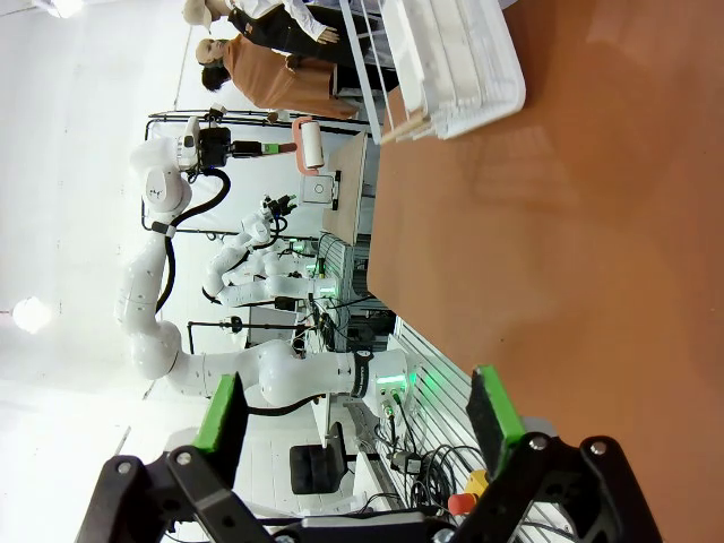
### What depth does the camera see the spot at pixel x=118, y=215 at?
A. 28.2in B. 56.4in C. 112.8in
C

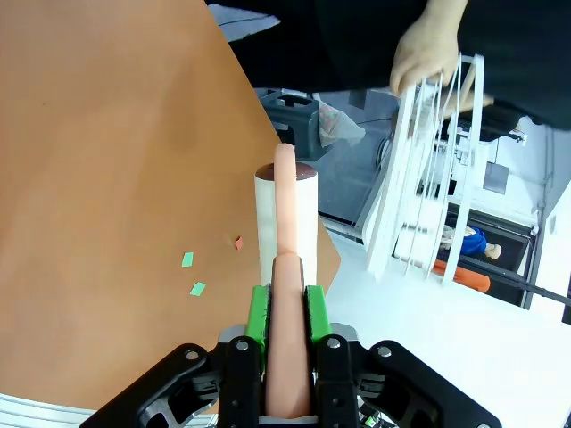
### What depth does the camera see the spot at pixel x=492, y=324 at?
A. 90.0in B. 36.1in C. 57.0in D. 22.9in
C

